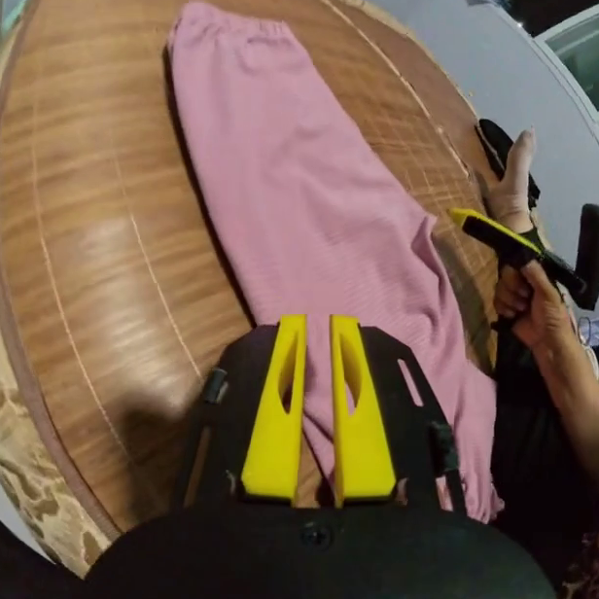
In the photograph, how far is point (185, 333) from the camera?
0.24 meters

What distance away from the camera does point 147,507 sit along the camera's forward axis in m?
0.17

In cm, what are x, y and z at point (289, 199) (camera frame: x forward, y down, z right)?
(32.0, -12.0, -1.3)

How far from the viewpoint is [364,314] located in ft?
1.08

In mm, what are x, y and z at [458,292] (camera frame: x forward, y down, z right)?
(493, -20, 315)

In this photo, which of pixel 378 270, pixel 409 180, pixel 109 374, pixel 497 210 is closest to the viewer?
pixel 109 374

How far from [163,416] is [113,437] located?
4.9 cm

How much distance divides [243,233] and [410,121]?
2.094 feet

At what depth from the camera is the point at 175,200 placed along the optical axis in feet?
0.88

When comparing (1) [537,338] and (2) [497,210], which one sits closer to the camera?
(1) [537,338]

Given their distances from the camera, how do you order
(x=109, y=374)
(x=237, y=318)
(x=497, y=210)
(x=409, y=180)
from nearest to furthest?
1. (x=109, y=374)
2. (x=237, y=318)
3. (x=409, y=180)
4. (x=497, y=210)

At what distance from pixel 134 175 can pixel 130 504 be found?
1.036 feet

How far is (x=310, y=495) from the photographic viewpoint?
249 millimetres

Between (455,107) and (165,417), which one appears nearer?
(165,417)

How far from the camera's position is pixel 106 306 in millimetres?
209

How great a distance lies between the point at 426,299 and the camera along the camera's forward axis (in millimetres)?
389

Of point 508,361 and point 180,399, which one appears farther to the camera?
point 508,361

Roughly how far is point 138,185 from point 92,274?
106mm

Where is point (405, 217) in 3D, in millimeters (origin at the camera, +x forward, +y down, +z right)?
(417, -135, 170)

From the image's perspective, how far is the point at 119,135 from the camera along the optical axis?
25.0cm

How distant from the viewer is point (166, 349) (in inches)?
8.94

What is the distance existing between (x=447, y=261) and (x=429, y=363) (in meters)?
0.24

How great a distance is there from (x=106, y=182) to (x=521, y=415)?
0.78m
